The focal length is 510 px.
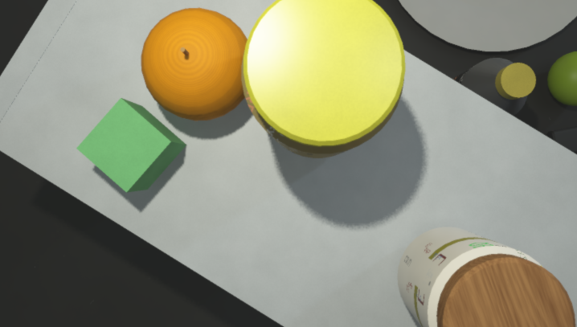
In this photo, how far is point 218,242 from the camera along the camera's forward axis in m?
0.346

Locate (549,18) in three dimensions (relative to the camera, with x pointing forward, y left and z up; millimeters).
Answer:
(573, -301, 167)

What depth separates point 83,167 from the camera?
1.148 feet

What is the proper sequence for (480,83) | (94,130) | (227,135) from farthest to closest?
(480,83) > (227,135) > (94,130)

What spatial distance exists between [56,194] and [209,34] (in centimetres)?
40.6

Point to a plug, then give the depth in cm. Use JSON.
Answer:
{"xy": [571, 138], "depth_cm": 56.9}

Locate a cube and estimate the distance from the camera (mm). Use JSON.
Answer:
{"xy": [131, 146], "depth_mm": 308}

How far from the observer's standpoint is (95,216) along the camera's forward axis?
60.2 centimetres

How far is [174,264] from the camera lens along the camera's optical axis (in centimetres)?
59.9

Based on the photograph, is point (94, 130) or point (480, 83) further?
point (480, 83)

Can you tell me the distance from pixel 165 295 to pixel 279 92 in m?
0.443

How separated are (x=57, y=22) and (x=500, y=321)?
0.330 metres

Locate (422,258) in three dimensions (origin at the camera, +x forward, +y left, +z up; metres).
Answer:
(0.294, -0.078, -0.055)

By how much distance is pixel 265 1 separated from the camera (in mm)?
347

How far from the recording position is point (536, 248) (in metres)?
0.339

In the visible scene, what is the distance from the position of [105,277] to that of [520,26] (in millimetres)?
565

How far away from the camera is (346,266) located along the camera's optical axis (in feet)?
1.126

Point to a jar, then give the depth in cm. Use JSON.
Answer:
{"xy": [482, 293], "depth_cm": 23.3}

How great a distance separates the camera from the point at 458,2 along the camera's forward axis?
1.922 ft
